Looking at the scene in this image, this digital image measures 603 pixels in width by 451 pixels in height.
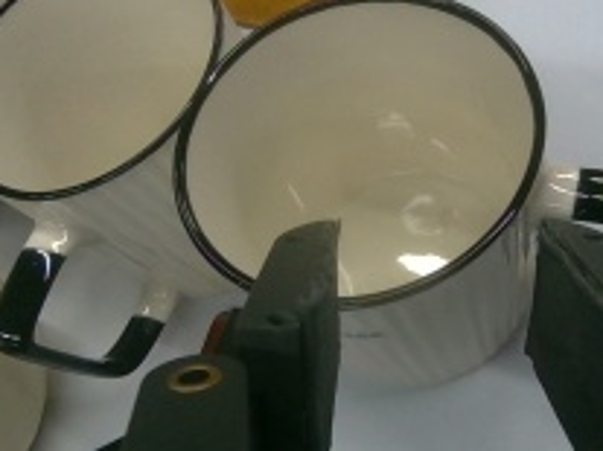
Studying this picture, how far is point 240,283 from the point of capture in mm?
142

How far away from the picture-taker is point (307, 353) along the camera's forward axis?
76mm

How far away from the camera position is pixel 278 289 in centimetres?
8.4

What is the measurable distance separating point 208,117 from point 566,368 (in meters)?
0.11

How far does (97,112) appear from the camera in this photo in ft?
0.81

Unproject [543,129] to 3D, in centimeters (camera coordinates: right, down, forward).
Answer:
(5.3, -2.1, 13.4)

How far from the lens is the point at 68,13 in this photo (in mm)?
220

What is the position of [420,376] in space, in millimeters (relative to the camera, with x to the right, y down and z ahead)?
(38, 47, 195)

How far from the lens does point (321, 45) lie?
0.580 feet

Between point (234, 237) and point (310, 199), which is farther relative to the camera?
point (310, 199)

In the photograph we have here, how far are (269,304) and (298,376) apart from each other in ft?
0.03

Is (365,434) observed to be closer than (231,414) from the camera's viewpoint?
No

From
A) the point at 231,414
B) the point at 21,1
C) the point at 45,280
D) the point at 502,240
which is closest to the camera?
the point at 231,414

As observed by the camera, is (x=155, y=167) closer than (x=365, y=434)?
Yes

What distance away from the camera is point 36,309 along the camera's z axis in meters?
0.18

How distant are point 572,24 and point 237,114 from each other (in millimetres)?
160

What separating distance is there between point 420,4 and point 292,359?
11.6 centimetres

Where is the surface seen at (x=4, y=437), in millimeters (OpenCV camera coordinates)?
(-95, 69, 217)

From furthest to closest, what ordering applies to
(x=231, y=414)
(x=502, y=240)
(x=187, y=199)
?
(x=187, y=199) → (x=502, y=240) → (x=231, y=414)

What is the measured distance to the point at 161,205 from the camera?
0.18 meters

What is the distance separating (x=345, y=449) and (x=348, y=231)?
7.8 centimetres

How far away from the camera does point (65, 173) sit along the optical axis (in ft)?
0.76
